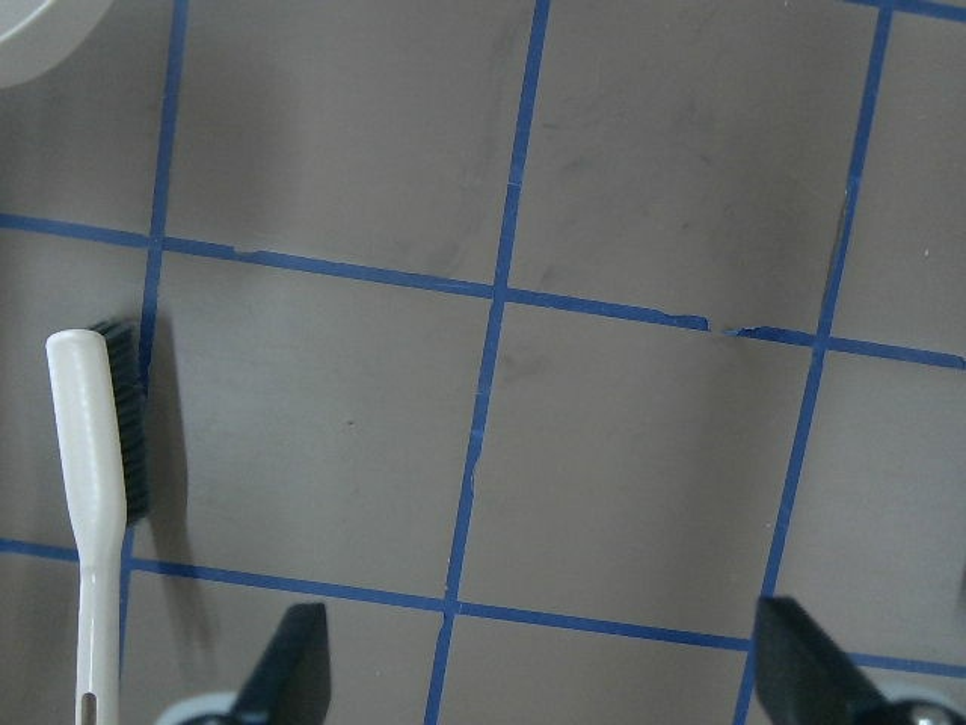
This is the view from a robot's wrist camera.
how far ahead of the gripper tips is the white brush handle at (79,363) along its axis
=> 0.288m
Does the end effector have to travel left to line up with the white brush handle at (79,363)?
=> Yes
